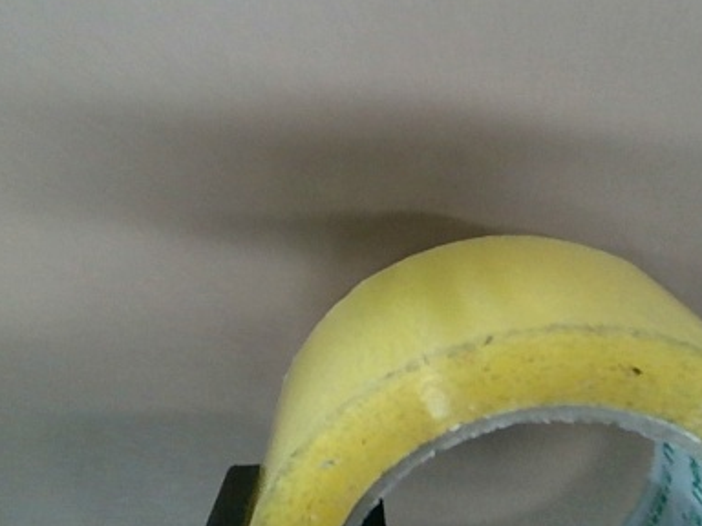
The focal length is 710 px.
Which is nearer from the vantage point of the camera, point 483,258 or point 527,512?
point 483,258

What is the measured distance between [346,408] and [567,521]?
12.7cm

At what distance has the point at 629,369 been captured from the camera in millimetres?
116

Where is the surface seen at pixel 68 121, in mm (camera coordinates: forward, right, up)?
(164, -66, 33)

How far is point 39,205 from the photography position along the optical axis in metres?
0.171

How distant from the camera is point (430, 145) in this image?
172 mm

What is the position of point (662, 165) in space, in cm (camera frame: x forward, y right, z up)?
(17.7, 7.8, 2.5)

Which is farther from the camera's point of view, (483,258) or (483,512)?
(483,512)

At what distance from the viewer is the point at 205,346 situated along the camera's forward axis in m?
0.188

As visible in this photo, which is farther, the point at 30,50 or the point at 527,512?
the point at 527,512

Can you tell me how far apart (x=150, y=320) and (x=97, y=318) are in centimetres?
1.4

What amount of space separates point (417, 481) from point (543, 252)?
90mm

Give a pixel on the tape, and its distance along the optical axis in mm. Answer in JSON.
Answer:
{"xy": [560, 435], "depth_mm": 203}

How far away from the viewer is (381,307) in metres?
0.149

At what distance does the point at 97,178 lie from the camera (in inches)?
6.68

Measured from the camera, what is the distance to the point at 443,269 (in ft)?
0.496

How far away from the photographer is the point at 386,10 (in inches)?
6.27

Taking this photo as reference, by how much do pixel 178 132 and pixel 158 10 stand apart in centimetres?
2.8
